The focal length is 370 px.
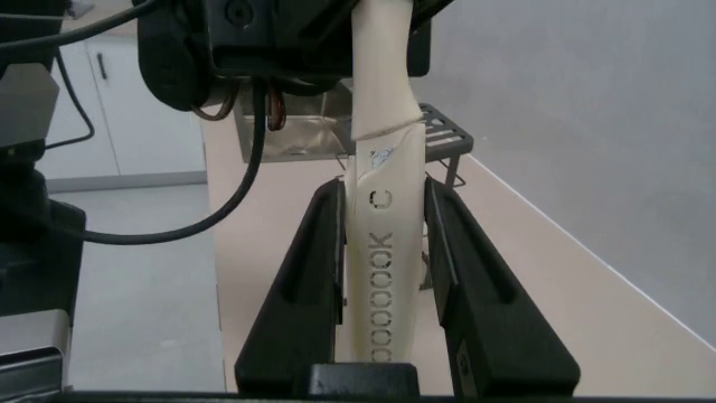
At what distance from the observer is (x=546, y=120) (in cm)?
66.5

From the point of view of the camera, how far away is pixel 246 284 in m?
0.484

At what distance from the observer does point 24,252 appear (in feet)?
1.486

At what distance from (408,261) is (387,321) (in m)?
0.023

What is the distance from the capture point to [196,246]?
162.5 cm

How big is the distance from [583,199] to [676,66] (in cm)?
22.4

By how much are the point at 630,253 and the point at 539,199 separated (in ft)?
0.592

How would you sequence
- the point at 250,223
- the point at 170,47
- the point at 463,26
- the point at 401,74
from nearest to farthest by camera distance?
the point at 401,74 < the point at 170,47 < the point at 250,223 < the point at 463,26

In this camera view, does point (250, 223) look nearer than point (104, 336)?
Yes

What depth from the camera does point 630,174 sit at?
1.767ft

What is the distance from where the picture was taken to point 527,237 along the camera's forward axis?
68.8 centimetres

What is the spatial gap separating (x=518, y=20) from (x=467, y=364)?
79.6 centimetres

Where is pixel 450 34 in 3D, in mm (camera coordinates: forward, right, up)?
(904, 234, 417)

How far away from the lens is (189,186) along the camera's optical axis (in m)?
2.024

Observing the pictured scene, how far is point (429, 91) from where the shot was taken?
3.326 feet

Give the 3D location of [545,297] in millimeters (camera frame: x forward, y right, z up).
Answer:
(568, 295, -148)

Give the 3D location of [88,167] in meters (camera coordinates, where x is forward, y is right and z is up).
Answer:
(1.741, -1.275, 0.167)

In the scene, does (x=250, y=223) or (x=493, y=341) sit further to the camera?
(x=250, y=223)

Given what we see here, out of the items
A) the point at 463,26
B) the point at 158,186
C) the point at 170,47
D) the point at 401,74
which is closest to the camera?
the point at 401,74

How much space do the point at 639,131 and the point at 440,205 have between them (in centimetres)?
57.1

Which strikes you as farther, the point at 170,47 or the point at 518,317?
the point at 170,47

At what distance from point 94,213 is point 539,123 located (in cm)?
193.3

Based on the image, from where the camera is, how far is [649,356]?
0.503 metres
